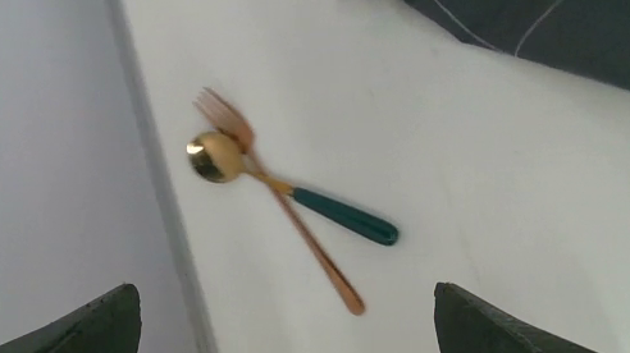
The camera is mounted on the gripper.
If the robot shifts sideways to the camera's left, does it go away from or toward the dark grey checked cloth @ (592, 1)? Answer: Away from.
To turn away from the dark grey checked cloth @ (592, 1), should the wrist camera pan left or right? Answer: Left.
